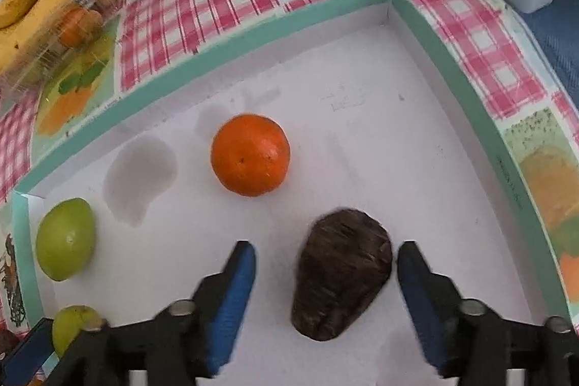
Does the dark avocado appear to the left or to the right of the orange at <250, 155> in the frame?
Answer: right
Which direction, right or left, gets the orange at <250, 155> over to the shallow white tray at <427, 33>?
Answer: right
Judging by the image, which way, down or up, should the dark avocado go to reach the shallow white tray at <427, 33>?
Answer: up
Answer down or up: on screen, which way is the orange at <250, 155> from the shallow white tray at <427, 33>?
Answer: down
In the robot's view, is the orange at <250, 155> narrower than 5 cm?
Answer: Yep
